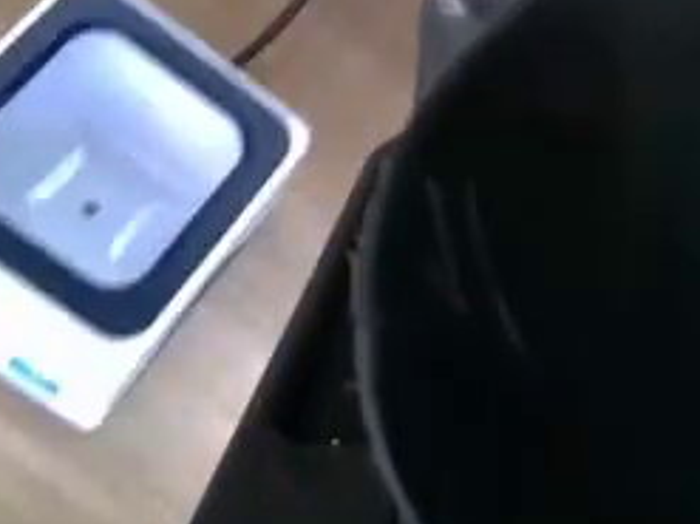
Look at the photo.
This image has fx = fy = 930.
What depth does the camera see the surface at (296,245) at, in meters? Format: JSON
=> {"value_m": 0.376}
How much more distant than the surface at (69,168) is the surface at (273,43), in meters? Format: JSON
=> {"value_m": 0.099}
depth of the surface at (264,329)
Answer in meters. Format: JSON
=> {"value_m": 0.365}
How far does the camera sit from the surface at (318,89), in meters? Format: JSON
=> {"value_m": 0.398}
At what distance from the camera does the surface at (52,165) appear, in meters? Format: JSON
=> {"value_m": 0.296}
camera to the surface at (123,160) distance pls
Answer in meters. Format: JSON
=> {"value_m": 0.303}
